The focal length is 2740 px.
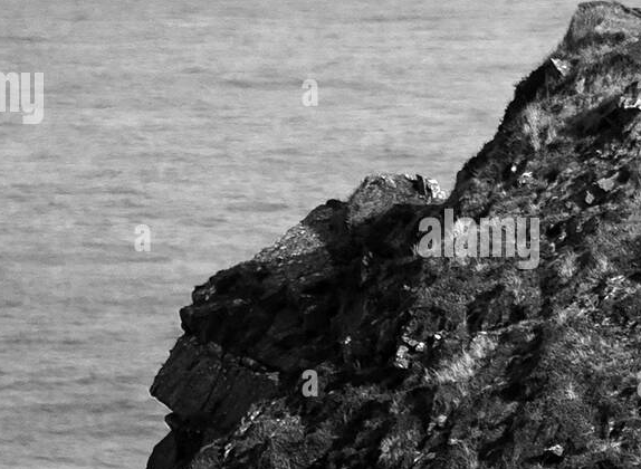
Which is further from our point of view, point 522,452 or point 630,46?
point 630,46

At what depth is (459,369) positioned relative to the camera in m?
39.1

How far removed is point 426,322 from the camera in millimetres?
40179

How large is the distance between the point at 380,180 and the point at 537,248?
7.31 m

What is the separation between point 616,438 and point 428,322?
15.0 feet

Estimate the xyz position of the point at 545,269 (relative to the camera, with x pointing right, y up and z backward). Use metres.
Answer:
(3.29, -0.51, -40.06)

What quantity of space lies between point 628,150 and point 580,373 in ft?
16.8

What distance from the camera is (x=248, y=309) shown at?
150 feet

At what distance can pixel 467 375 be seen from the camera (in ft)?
128

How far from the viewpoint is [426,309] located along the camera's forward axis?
132ft

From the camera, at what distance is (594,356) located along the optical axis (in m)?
38.1

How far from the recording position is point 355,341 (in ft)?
136

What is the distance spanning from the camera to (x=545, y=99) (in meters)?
44.1

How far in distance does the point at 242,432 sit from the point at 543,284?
5.22m

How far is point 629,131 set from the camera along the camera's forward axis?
4187 centimetres

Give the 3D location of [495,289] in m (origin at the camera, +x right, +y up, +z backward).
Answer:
(2.55, -0.81, -39.97)

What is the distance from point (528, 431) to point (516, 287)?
3281mm

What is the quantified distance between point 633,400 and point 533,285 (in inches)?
133

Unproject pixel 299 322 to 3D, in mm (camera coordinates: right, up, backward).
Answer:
(-335, -1422, -44574)

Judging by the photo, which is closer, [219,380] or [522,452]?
[522,452]
